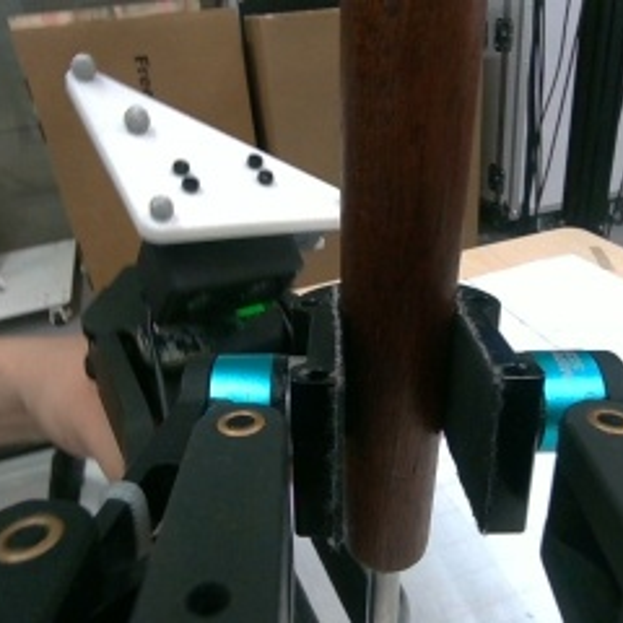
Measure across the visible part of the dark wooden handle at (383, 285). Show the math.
Actual span ≈ 1.8 cm
Edges: (343, 285), (455, 285)
Span in the image = 455 - 343 = 112 px
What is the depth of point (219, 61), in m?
1.773
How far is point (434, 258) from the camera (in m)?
0.087
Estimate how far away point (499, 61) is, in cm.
209.2
